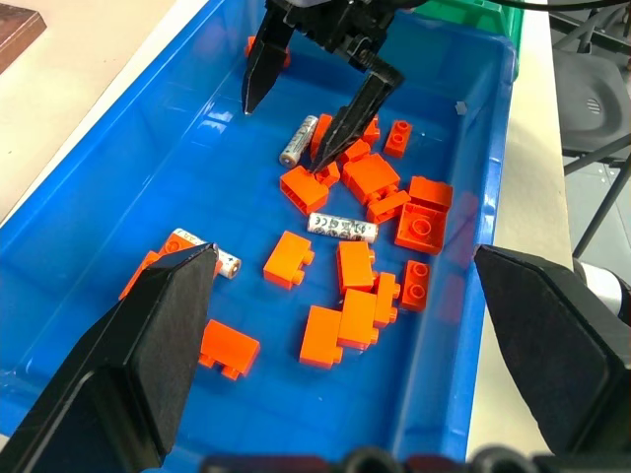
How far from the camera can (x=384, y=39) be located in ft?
0.727

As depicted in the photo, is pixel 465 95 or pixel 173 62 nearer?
pixel 173 62

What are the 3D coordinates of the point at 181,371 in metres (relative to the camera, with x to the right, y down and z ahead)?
(-0.026, 0.027, 0.077)

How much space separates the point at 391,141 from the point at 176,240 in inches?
6.55

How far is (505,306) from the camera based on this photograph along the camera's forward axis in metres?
0.086

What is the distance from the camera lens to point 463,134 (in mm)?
293

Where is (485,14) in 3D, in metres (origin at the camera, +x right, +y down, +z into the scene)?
(0.130, -0.170, 0.290)

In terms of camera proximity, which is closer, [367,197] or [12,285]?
[12,285]

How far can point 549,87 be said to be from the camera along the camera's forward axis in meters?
0.362

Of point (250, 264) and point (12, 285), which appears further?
point (250, 264)

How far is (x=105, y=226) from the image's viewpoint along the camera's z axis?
0.232 m

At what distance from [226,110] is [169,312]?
0.260m

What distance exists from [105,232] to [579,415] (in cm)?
24.3

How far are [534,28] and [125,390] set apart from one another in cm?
51.5

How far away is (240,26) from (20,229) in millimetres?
231

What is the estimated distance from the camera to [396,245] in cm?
25.0

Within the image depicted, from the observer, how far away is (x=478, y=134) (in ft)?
0.855

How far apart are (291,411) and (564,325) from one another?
0.160 m

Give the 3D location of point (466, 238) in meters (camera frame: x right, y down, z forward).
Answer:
(0.082, 0.000, 0.207)

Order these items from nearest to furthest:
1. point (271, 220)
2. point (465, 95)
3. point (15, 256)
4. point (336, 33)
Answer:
point (15, 256) < point (336, 33) < point (271, 220) < point (465, 95)

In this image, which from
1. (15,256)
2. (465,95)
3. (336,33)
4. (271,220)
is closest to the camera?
(15,256)

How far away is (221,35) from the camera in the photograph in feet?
0.969

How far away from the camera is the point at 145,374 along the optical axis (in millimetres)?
62
